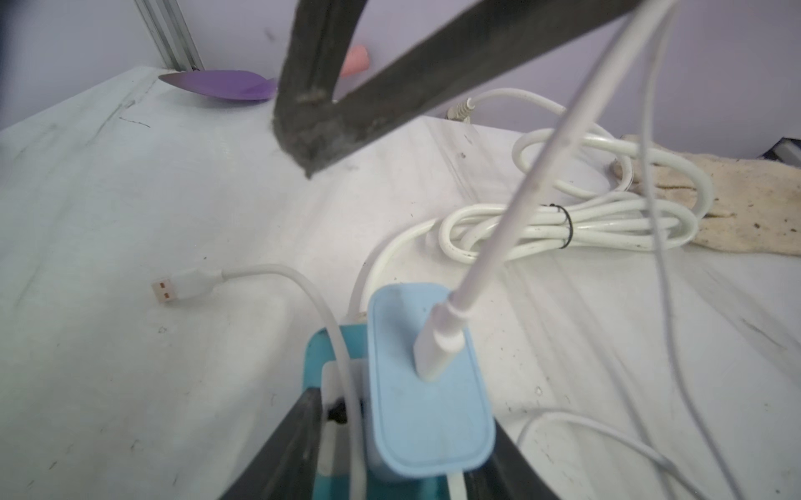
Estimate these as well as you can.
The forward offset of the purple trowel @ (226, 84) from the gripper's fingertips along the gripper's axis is 27.5 centimetres.
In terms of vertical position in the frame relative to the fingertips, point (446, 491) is further down.
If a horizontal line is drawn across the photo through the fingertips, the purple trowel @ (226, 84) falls above it.
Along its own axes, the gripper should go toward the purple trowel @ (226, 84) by 17.9 centimetres left and 9.7 centimetres up.
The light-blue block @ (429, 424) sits 3.8 centimetres from the gripper's fingertips.
